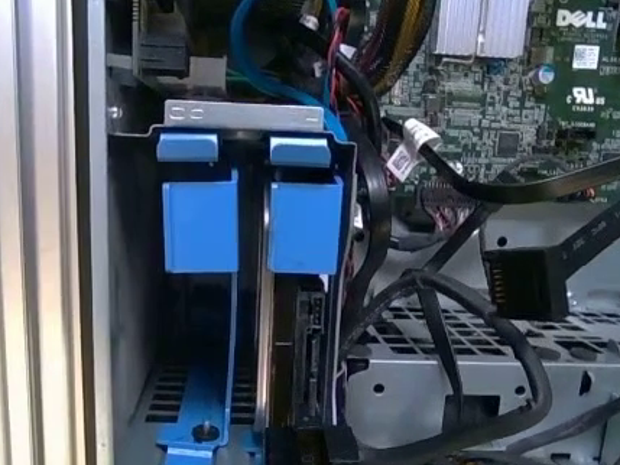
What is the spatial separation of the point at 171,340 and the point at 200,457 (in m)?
0.120

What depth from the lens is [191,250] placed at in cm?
16.0

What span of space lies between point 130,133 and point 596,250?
12.2cm

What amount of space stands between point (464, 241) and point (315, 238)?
15.9cm

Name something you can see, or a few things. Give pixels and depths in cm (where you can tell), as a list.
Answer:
- disk [285,331]: 17.4 cm
- black wire connector [307,444]

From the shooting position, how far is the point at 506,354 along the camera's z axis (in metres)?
0.252

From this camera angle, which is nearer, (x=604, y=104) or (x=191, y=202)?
(x=191, y=202)

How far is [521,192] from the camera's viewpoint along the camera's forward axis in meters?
0.179

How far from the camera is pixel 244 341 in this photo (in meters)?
0.209

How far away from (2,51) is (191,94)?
15.2 centimetres

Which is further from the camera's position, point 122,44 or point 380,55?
point 380,55

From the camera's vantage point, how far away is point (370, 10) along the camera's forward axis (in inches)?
11.13

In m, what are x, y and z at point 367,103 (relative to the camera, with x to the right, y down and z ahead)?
(0.021, -0.048, 0.219)

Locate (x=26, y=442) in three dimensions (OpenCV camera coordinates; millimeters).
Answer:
(-167, 124, 316)

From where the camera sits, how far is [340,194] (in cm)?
16.5

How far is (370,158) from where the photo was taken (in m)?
0.203

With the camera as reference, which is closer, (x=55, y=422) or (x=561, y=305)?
(x=561, y=305)

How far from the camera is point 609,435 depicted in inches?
9.50
